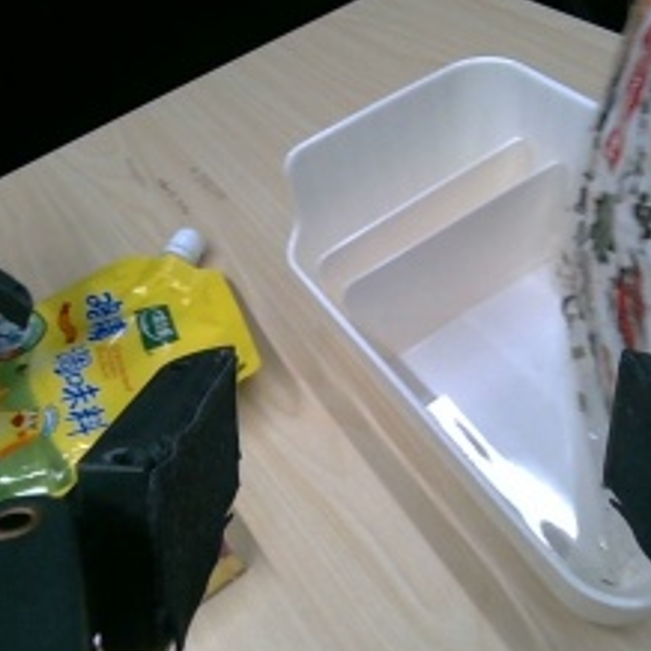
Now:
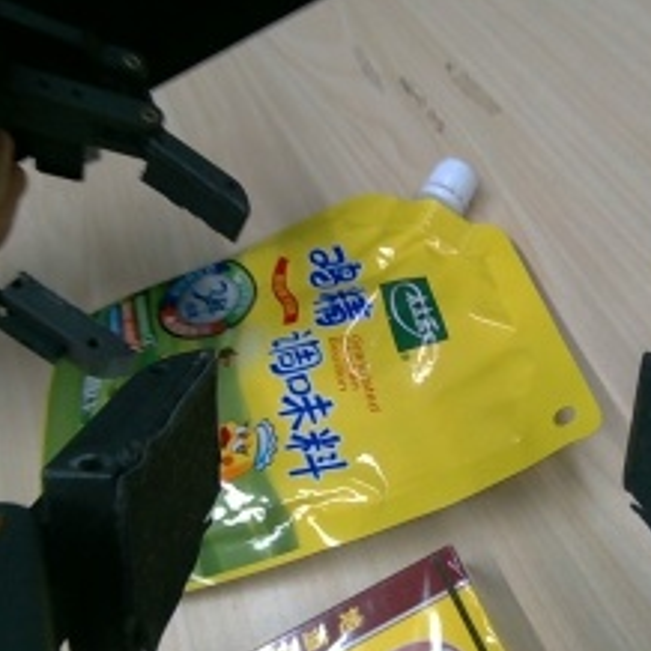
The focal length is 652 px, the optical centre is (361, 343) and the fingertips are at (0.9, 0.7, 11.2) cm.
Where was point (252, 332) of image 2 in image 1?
[41, 352]
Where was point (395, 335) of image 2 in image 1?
[144, 341]
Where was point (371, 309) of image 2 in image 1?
[128, 327]
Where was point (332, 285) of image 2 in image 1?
[102, 317]
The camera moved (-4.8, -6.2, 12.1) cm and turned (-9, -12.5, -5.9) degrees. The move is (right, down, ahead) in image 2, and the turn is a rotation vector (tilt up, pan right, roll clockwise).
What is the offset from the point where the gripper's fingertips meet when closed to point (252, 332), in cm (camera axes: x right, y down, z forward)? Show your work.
Same point in image 1: (41, 352)
Lens distortion: small
Corrected for the turn = (41, 352) rotated by (9, 12.5, 5.9) degrees = (206, 228)
Parallax in y = 228 − 332 = -104 px
Pixels from centre = 228 − 343 = -115 px
Depth = (focal length × move down − pixels from centre × move ahead) / parallax = (652 × (-6.2) − (-115) × 12.1) / (-104) = (-4042.4 − (-1391.5)) / (-104) = -2650.9 / (-104) = 25.5 cm
Right of the camera = (x − centre x) × depth / focal length = (252 − 361) × 25.5 / 652 = -4.3 cm
Down from the camera = (y − centre y) × depth / focal length = (332 − 343) × 25.5 / 652 = -0.4 cm
Offset = (right, down, depth) − fingertips = (-4.3, -0.4, 25.5) − (0.9, 0.7, 11.2) = (-5.2, -1.1, 14.3) cm
Between the fingers? no
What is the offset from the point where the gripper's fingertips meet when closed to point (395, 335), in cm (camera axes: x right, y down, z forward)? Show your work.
Same point in image 1: (144, 341)
Lens distortion: small
Corrected for the turn = (144, 341) rotated by (9, 12.5, 5.9) degrees = (298, 225)
Parallax in y = 225 − 335 = -110 px
Pixels from centre = 225 − 343 = -118 px
Depth = (focal length × move down − pixels from centre × move ahead) / parallax = (652 × (-6.2) − (-118) × 12.1) / (-110) = (-4042.4 − (-1427.8)) / (-110) = -2614.6 / (-110) = 23.8 cm
Right of the camera = (x − centre x) × depth / focal length = (395 − 361) × 23.8 / 652 = 1.2 cm
Down from the camera = (y − centre y) × depth / focal length = (335 − 343) × 23.8 / 652 = -0.3 cm
Offset = (right, down, depth) − fingertips = (1.2, -0.3, 23.8) − (0.9, 0.7, 11.2) = (0.3, -1.0, 12.6) cm
Between the fingers? no
